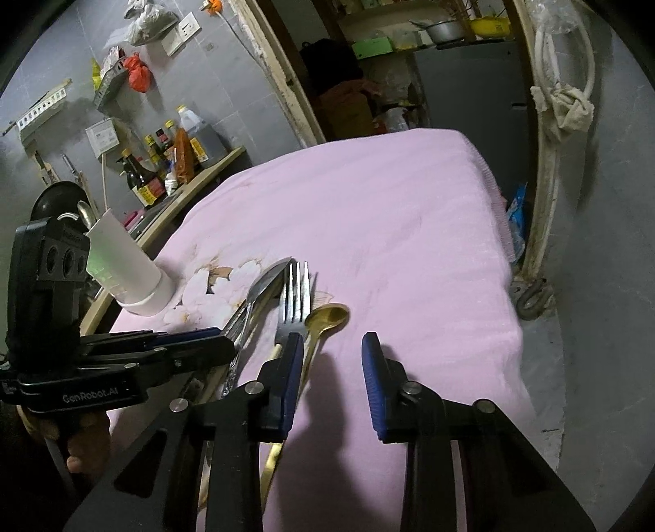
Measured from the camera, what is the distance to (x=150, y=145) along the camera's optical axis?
732 millimetres

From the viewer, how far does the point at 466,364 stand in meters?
0.104

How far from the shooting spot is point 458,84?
24.83 inches

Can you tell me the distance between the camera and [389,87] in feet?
4.418

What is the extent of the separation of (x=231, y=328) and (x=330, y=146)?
0.308m

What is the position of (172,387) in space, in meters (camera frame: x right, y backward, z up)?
(-0.113, -0.143, -0.081)

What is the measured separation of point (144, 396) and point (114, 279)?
20.8 centimetres

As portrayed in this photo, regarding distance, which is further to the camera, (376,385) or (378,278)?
(378,278)

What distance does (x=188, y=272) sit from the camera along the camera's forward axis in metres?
0.268

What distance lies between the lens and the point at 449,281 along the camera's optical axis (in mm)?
140

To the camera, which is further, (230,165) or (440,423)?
(230,165)

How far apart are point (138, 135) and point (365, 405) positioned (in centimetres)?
128.9

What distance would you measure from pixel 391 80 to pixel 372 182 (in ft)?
5.584

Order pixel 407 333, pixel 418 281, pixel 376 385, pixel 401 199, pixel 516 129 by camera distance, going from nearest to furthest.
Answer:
pixel 376 385, pixel 407 333, pixel 418 281, pixel 401 199, pixel 516 129

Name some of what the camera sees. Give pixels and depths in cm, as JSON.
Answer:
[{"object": "fork", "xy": [293, 295], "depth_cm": 17.7}, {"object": "white cup holder", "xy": [126, 266], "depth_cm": 21.0}, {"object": "gold spoon", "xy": [327, 317], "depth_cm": 15.5}]

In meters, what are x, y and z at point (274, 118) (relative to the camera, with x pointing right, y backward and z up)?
(-0.163, -0.633, 0.471)

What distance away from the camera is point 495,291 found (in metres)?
0.123

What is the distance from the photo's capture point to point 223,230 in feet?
0.970
